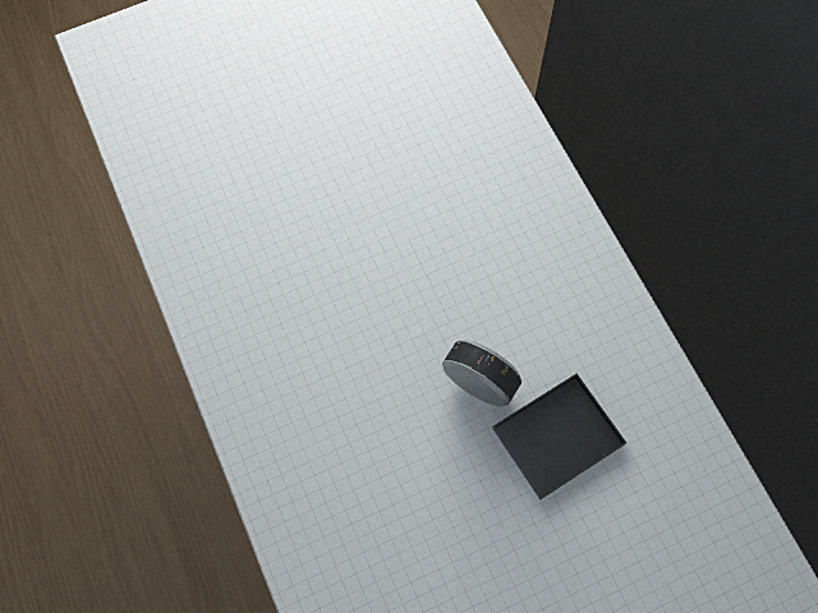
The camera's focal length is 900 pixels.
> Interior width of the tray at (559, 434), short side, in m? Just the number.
0.090
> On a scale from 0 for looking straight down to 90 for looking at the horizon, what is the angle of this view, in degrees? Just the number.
20
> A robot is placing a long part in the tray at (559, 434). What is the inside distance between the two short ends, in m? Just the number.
0.109
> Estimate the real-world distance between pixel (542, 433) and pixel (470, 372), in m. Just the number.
0.125
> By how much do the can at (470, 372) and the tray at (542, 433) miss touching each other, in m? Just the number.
0.014
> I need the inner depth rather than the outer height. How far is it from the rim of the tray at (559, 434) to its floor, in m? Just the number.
0.011
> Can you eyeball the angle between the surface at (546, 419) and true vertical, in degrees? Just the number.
90
